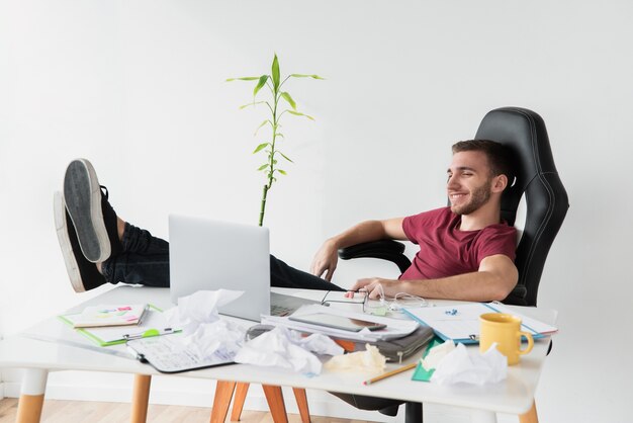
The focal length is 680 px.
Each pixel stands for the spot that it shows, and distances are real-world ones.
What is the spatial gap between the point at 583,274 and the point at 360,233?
87 centimetres

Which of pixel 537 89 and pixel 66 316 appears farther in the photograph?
pixel 537 89

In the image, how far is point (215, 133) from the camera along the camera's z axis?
2.80 m

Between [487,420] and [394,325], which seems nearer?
[487,420]

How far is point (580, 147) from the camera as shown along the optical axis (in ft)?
8.20

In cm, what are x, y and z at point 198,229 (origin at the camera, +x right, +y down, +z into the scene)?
(-27, 4, 158)

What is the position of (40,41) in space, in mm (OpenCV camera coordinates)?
(-1150, -707, 2842)

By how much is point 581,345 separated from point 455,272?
725 mm

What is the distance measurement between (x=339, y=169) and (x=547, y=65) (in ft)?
2.86

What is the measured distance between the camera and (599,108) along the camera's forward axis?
2.47m

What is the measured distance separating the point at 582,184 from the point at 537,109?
32cm

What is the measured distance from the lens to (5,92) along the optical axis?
288 cm

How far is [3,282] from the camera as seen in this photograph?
2.97 metres

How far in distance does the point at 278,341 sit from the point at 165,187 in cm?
172

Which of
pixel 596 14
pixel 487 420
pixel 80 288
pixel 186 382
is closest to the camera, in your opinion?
pixel 487 420

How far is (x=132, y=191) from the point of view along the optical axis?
9.41 ft

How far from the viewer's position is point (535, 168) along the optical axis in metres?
2.02

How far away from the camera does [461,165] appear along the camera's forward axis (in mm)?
2236

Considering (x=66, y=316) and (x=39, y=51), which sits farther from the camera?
(x=39, y=51)

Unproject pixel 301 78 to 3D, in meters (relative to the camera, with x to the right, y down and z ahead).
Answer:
(-0.06, -0.53, 2.70)

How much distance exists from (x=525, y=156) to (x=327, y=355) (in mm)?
1072

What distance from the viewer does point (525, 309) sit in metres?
1.67

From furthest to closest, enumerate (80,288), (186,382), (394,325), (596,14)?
(186,382), (596,14), (80,288), (394,325)
